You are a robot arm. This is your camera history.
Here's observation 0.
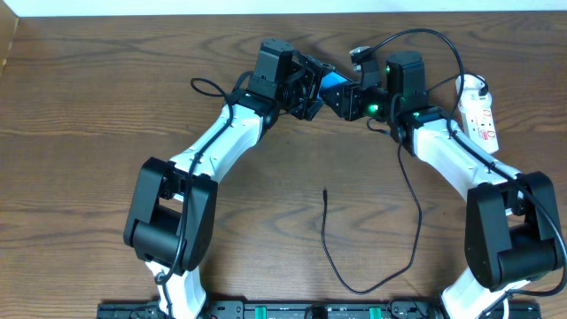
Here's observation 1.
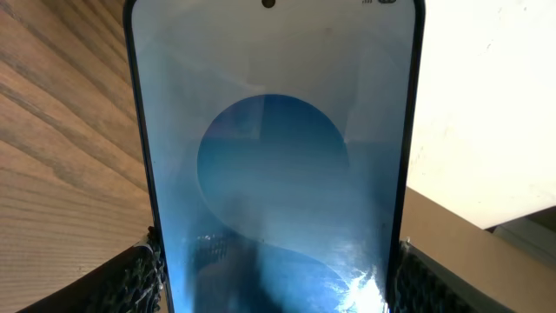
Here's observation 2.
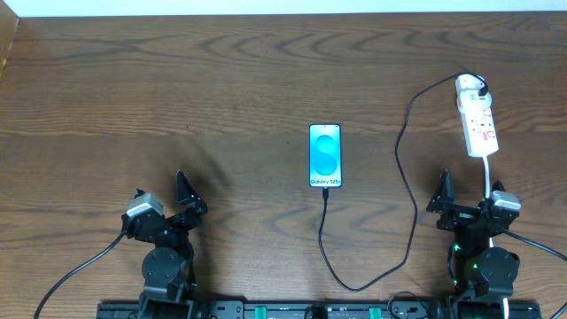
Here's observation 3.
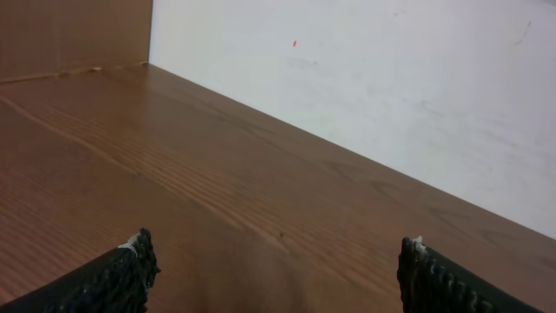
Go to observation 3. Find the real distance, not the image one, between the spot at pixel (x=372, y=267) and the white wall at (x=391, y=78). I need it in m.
The segment joining the spot at pixel (x=372, y=267) and the white wall at (x=391, y=78) has a length of 0.362 metres.
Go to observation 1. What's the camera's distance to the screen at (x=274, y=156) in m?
Along the camera's viewing axis, the screen at (x=274, y=156) is 0.080 metres out.
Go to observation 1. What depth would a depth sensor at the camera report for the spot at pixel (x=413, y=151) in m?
The image puts the spot at pixel (x=413, y=151) at a depth of 0.638 metres.
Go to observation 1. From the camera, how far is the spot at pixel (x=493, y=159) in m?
From where the picture was taken, the spot at pixel (x=493, y=159) is about 0.473 metres away.
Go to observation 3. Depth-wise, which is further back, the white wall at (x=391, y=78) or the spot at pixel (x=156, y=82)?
Given the white wall at (x=391, y=78) and the spot at pixel (x=156, y=82), the farther one from the lens is the spot at pixel (x=156, y=82).
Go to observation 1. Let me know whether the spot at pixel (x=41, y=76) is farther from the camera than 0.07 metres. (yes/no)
yes
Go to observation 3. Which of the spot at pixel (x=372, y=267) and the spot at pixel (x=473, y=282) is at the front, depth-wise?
Out of the spot at pixel (x=372, y=267) and the spot at pixel (x=473, y=282), closest to the camera is the spot at pixel (x=473, y=282).
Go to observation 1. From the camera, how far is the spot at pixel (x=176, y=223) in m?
The spot at pixel (x=176, y=223) appears at a camera distance of 0.087 metres.
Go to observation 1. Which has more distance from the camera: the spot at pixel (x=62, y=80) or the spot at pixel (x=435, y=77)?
When the spot at pixel (x=435, y=77) and the spot at pixel (x=62, y=80) are compared by camera distance, the farther is the spot at pixel (x=435, y=77).
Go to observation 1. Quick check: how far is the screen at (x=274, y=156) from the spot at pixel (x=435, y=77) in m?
Measured point to point, the screen at (x=274, y=156) and the spot at pixel (x=435, y=77) are 0.414 metres apart.
